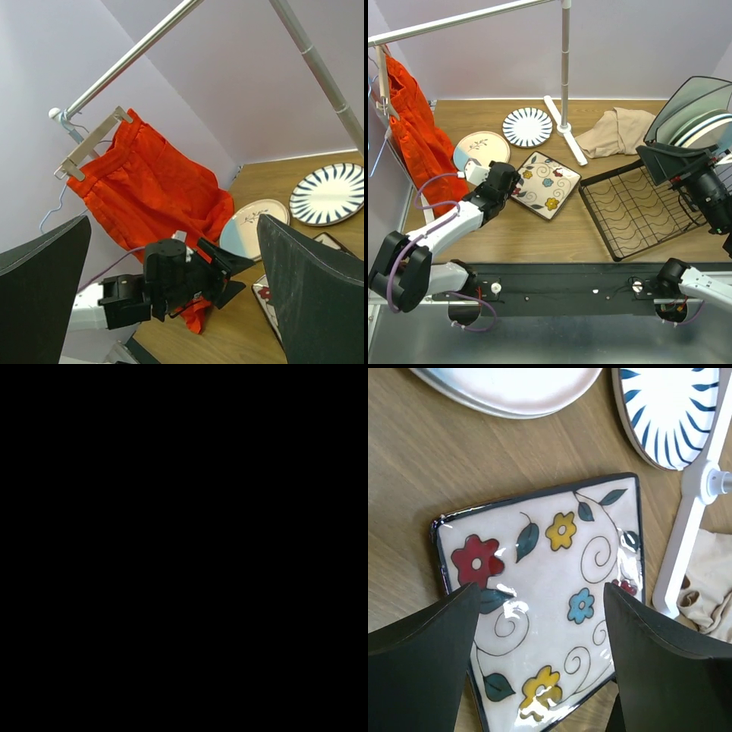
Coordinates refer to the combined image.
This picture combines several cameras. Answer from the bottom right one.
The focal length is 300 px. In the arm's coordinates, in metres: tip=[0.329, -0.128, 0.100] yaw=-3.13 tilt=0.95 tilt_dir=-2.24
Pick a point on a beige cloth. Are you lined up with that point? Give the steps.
Beige cloth: pixel (722, 580)
Spot straight below the gripper: (475, 566)
Offset right in the image ≈ 0.416 m
Offset up in the image ≈ -0.088 m
Image right, in the arm's axes = (cos(yaw), sin(yaw)) = (cos(-3.13), sin(-3.13)) = (-1.000, -0.012)
Image up, in the arm's axes = (-sin(yaw), cos(yaw)) = (0.012, -1.000)
Move = offset right · image right + offset up · image up = 0.416 · (-1.000, -0.012) + (-0.088) · (0.012, -1.000) = (-0.417, 0.083) m
New position = tip + move = (0.329, -0.128) + (-0.417, 0.083) = (-0.088, -0.045) m
Distance to move = √((-0.417)² + 0.083²) = 0.425 m
Lined up (within 0.02 m)? 0.425 ≥ 0.02, so no
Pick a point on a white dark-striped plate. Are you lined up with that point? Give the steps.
White dark-striped plate: pixel (665, 413)
Spot straight below the gripper: (475, 566)
Offset right in the image ≈ 0.237 m
Offset up in the image ≈ 0.136 m
Image right, in the arm's axes = (cos(yaw), sin(yaw)) = (cos(-3.13), sin(-3.13)) = (-1.000, -0.012)
Image up, in the arm's axes = (-sin(yaw), cos(yaw)) = (0.012, -1.000)
Move = offset right · image right + offset up · image up = 0.237 · (-1.000, -0.012) + 0.136 · (0.012, -1.000) = (-0.235, -0.139) m
New position = tip + move = (0.329, -0.128) + (-0.235, -0.139) = (0.094, -0.267) m
Distance to move = √((-0.235)² + (-0.139)²) = 0.273 m
Lined up (within 0.02 m)? 0.273 ≥ 0.02, so no
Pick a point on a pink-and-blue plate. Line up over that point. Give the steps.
Pink-and-blue plate: pixel (513, 387)
Spot straight below the gripper: (475, 566)
Offset right in the image ≈ 0.028 m
Offset up in the image ≈ 0.117 m
Image right, in the arm's axes = (cos(yaw), sin(yaw)) = (cos(-3.13), sin(-3.13)) = (-1.000, -0.012)
Image up, in the arm's axes = (-sin(yaw), cos(yaw)) = (0.012, -1.000)
Move = offset right · image right + offset up · image up = 0.028 · (-1.000, -0.012) + 0.117 · (0.012, -1.000) = (-0.027, -0.117) m
New position = tip + move = (0.329, -0.128) + (-0.027, -0.117) = (0.302, -0.245) m
Distance to move = √((-0.027)² + (-0.117)²) = 0.120 m
Lined up already (within 0.02 m)? 0.120 ≥ 0.02, so no
